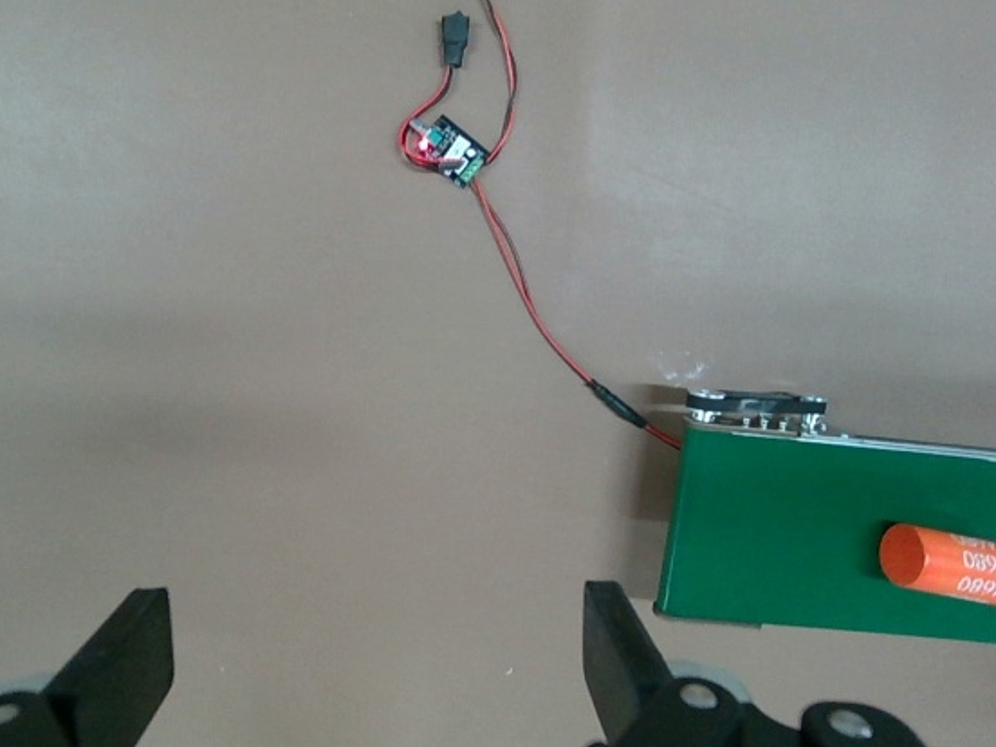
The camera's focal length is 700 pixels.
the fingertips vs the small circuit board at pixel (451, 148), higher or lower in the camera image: lower
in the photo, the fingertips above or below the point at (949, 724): above
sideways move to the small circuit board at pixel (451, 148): 30 mm right
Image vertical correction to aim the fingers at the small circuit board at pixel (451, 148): up
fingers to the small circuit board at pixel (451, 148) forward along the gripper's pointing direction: 392 mm
